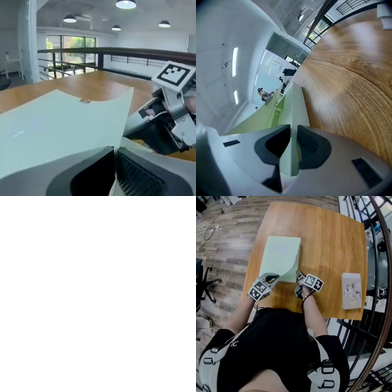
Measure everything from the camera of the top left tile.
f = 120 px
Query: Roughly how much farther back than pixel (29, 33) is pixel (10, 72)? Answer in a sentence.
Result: Pixel (10, 72) is farther by 219.1cm.
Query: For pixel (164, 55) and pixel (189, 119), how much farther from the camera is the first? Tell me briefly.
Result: Around 61.4cm deeper.
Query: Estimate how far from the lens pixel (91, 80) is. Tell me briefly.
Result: Looks like 81.4cm.
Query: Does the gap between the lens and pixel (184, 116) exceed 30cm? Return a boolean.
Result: False
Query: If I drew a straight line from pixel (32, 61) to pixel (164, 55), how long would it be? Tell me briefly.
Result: Approximately 274.9cm.
